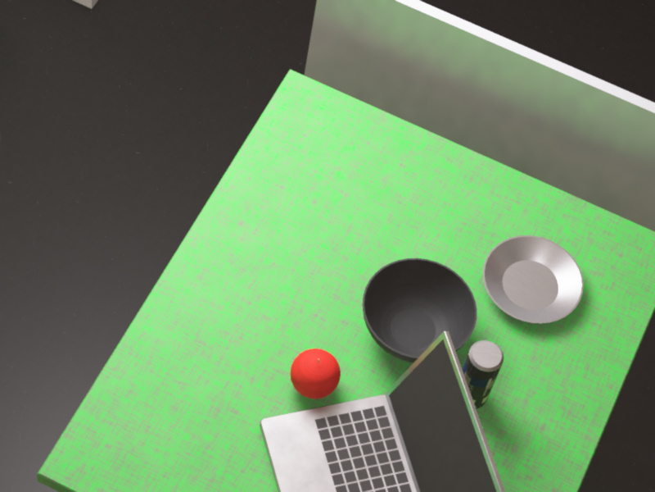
<question>If I'm looking through this camera, how far away is the plate @ <533, 279>?</question>
<answer>2.82 metres</answer>
<question>Depth estimate for the can @ <482, 370>, please.</question>
<answer>2.57 metres</answer>
<question>Where along the depth axis is the point at <473, 306>, counting from the camera?</question>
<answer>2.70 metres</answer>
<question>Check which of the point at <135, 76> and the point at <337, 235> is farther from the camera.</question>
<answer>the point at <135, 76></answer>
<question>Depth of the bowl @ <417, 307> from the viewer?</question>
<answer>2.76 metres</answer>
